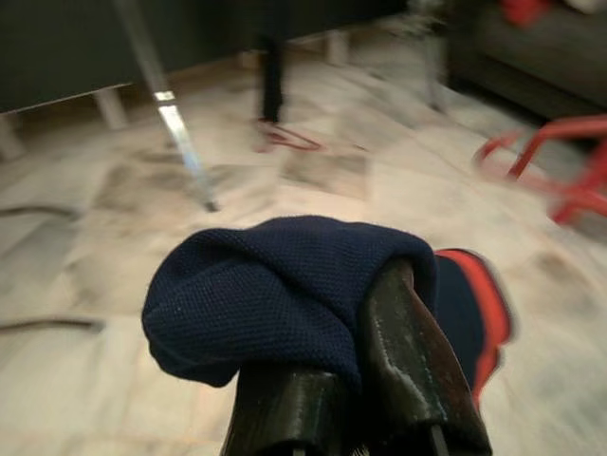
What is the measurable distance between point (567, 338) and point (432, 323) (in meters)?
1.060

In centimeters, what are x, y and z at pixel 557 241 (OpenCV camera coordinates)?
(72.7, 4.7, 110.0)

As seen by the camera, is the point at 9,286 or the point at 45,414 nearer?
the point at 45,414

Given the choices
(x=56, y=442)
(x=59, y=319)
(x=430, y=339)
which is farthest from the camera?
(x=59, y=319)

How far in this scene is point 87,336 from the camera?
92.5cm

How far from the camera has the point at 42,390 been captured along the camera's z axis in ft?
2.785

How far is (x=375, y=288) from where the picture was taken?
0.221 feet

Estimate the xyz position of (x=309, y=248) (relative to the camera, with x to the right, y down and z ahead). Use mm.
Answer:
(1, 4, 67)

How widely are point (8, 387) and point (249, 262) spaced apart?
1.087 m

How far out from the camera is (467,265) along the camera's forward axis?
0.185 m

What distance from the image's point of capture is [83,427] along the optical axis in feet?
2.638

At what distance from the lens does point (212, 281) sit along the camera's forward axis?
65 mm

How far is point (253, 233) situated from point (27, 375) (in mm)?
1070

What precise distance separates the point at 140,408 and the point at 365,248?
92.5 centimetres

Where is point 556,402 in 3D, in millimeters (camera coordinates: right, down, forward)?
(543, 383, 823)

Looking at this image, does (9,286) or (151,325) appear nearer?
(151,325)

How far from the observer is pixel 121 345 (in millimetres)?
911

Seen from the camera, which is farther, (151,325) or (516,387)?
(516,387)

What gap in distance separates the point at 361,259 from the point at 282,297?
0.017 metres

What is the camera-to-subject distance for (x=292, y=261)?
0.064 meters

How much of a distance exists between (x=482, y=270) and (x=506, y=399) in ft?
2.656

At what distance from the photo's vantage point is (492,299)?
183 mm

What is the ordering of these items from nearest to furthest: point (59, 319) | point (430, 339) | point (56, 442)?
point (430, 339) → point (56, 442) → point (59, 319)
